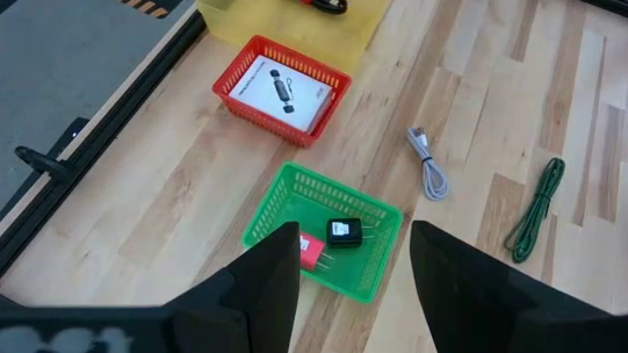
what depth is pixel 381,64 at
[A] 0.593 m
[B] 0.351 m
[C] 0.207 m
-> A
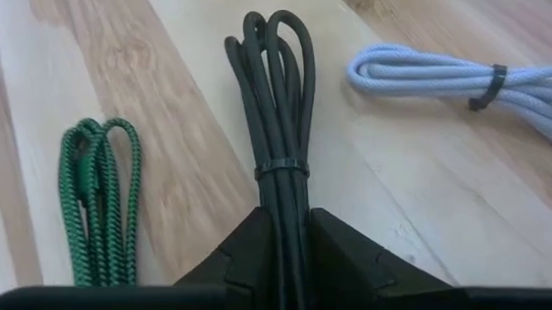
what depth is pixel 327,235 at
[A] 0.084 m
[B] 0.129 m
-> A
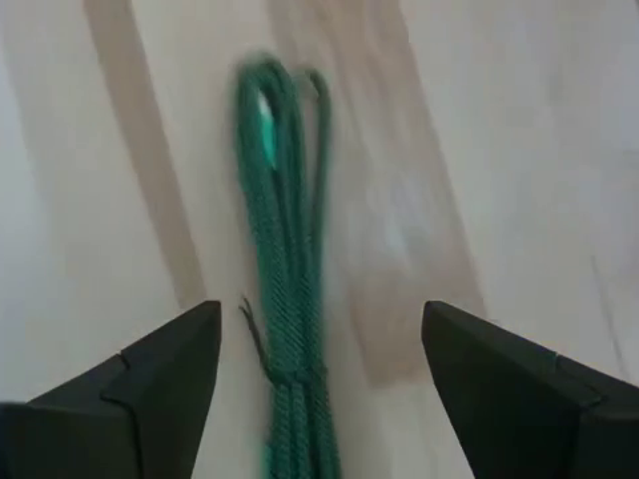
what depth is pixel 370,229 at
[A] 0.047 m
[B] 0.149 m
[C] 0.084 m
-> B
